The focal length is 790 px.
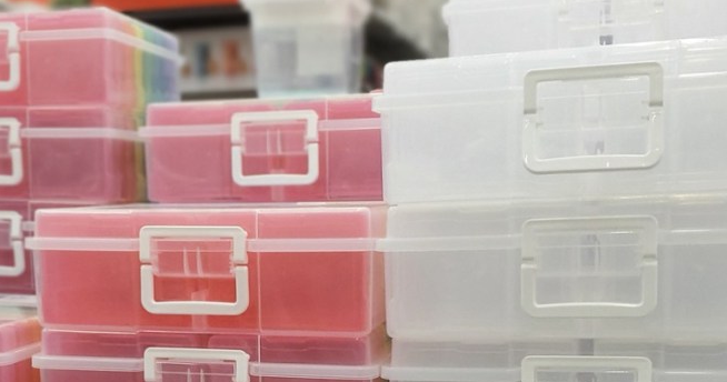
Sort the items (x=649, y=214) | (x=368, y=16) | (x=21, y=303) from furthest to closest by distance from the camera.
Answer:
1. (x=368, y=16)
2. (x=21, y=303)
3. (x=649, y=214)

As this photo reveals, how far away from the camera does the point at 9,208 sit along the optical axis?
3.17 ft

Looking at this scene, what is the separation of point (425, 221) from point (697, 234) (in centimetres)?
23

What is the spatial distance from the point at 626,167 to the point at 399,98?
0.20 m

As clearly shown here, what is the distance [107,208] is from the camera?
856 millimetres

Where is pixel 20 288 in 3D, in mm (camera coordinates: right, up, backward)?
(-438, -124, -975)

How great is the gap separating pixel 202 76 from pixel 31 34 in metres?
0.99

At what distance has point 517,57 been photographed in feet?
2.38

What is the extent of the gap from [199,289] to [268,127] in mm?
240

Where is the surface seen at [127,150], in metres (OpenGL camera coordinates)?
(-0.31, 0.05, -1.00)

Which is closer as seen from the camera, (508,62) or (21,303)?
(508,62)

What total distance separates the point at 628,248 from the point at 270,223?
0.32 meters

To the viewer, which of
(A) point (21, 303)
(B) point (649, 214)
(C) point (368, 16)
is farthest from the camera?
(C) point (368, 16)

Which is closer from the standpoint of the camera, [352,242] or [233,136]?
[352,242]

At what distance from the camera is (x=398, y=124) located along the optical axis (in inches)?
29.1

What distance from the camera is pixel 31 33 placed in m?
0.94

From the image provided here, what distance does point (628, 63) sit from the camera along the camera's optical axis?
0.69 meters

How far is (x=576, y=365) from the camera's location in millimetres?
712

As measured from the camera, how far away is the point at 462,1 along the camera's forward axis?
2.90ft

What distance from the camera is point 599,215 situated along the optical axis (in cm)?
70

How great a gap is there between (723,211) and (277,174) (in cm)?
46

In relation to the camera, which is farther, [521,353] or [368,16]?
[368,16]

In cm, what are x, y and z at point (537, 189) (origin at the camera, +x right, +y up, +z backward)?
(15, 0, -72)
